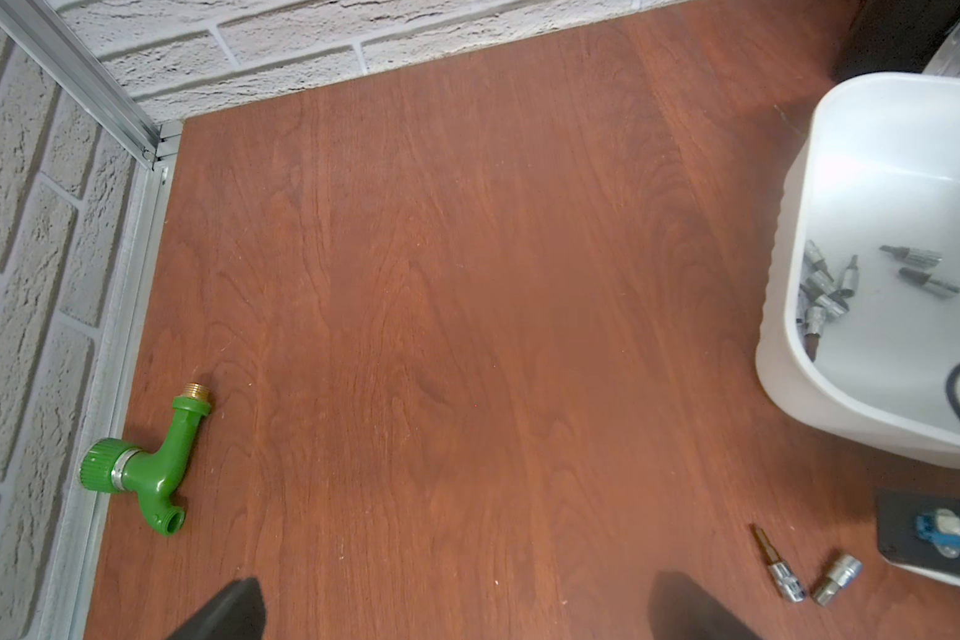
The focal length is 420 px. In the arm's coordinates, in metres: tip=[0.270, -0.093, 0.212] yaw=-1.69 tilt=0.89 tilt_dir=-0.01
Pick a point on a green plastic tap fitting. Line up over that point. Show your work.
Green plastic tap fitting: at (152, 467)
Where the gripper would land: (503, 558)
Error right in the picture ≈ -0.262 m
Error up in the picture ≈ 0.061 m
Picture right, in the arm's axes = (cos(yaw), sin(yaw)) = (cos(-1.69), sin(-1.69)) = (-0.119, -0.993)
Picture up, in the arm's axes = (-sin(yaw), cos(yaw)) = (0.993, -0.119)
Move = error right · picture right + error up · picture up = -0.262 · (-0.119, -0.993) + 0.061 · (0.993, -0.119) = (0.092, 0.253) m
Target = tip + move = (0.270, -0.093) + (0.092, 0.253) = (0.362, 0.160) m
Length of the move = √(0.092² + 0.253²) = 0.269 m
Lined up before the move (within 0.02 m)? 0.269 ≥ 0.02, so no
